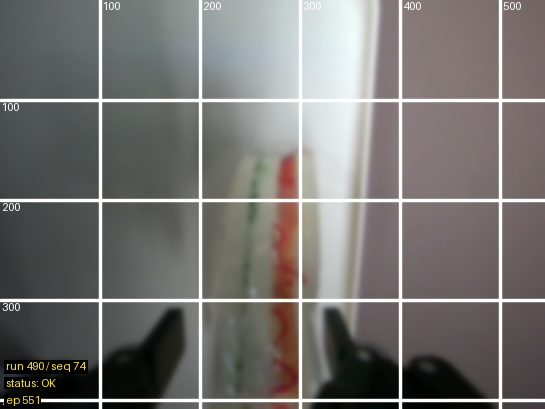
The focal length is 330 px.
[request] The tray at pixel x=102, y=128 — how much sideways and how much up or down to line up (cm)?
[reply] left by 10.2 centimetres, up by 9.5 centimetres
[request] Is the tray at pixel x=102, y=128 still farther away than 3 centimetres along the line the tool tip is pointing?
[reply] yes
